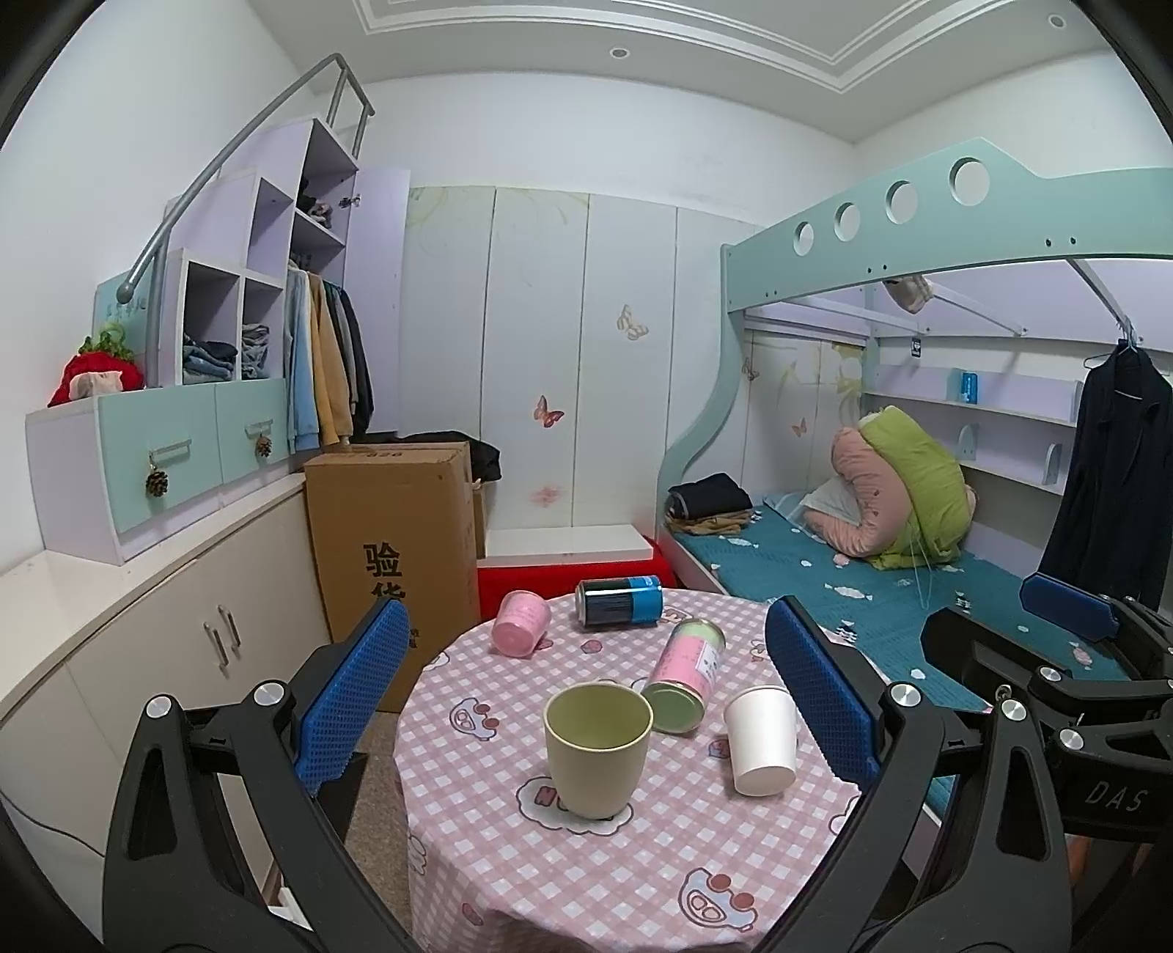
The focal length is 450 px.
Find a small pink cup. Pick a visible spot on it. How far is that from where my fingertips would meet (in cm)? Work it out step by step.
Where the fingertips would meet: at (586, 590), depth ~ 13.1 cm
Small pink cup: at (520, 622), depth ~ 51.3 cm
Ahead = object depth - fingertip depth = 51.3 - 13.1 = 38.2 cm
Right of the fingertips ~ -7.9 cm
Down from the fingertips ~ 14.4 cm
Total distance = sqrt(ahead**2 + right**2 + down**2) = sqrt(38.2**2 + (-7.9)**2 + 14.4**2) = 41.6 cm
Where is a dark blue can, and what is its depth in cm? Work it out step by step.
Location: (619, 601)
Opposite edges: (576, 606), (663, 600)
Size in the image = sqrt((663 - 576)**2 + (606 - 600)**2) = 87 px
Physical size ~ 11.7 cm
Distance from the camera = focal length * physical size / size in the image = 450 * 11.7 / 87 = 60.5 cm
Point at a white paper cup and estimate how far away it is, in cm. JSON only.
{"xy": [762, 740], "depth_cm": 30.7}
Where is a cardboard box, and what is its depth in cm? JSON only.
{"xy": [392, 535], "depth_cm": 110.3}
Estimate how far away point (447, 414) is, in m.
1.761
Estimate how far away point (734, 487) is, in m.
1.802
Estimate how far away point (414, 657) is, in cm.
118.5
